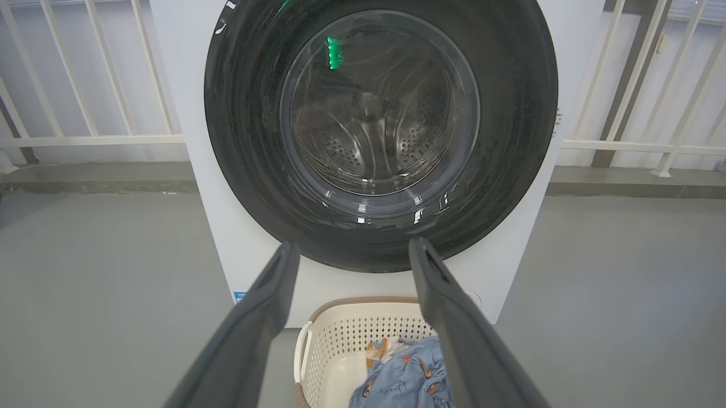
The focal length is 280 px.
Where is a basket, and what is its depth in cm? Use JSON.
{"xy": [340, 334], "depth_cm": 56.6}
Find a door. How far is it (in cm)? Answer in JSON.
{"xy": [380, 113], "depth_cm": 44.9}
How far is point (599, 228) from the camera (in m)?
1.045
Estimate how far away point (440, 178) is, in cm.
48.0
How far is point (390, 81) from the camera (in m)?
0.419
